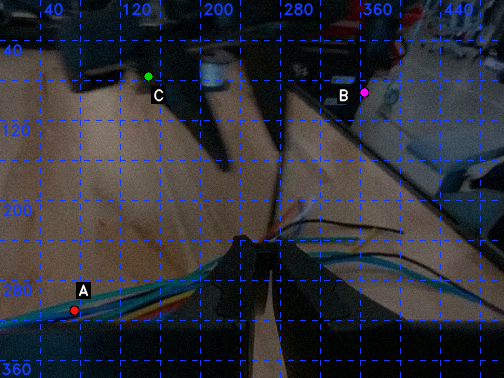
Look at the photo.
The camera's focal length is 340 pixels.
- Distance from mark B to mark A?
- About 609 mm.
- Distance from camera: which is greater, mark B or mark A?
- Mark B.
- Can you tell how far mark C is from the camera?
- About 195 mm.
